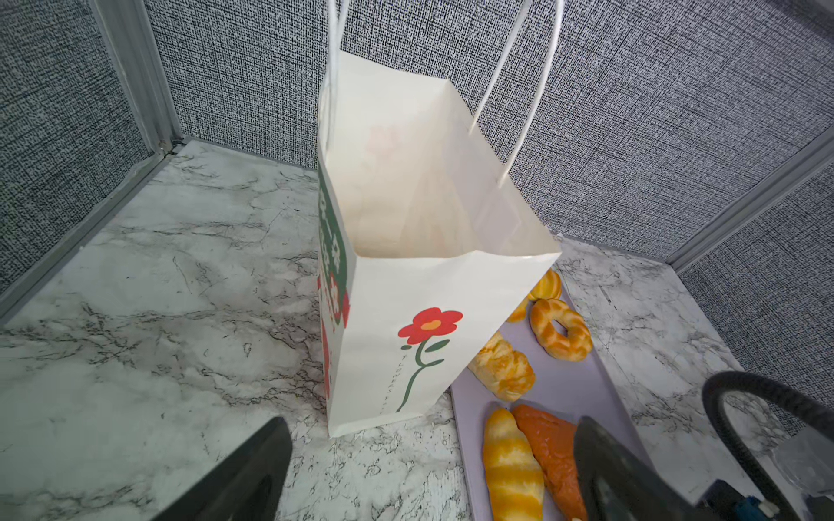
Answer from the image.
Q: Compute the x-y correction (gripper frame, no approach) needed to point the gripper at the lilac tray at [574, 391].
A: right by 0.214 m / down by 0.253 m
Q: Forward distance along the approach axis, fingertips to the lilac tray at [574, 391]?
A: around 0.235 m
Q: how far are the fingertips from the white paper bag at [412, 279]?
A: around 0.056 m
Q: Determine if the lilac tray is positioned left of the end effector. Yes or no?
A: no
